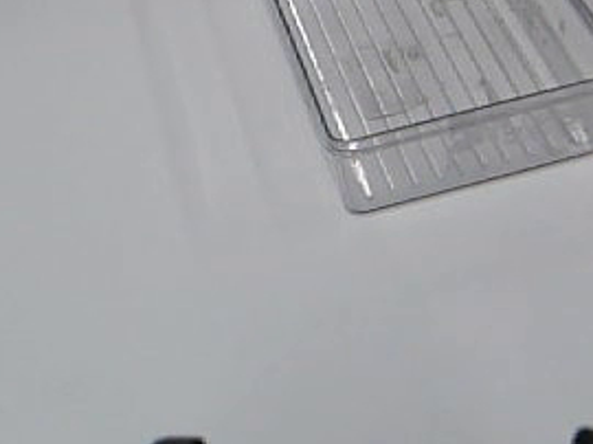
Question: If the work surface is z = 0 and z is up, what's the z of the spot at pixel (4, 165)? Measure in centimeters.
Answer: 0.0

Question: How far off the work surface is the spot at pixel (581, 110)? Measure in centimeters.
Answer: 2.8

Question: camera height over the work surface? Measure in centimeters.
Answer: 35.7

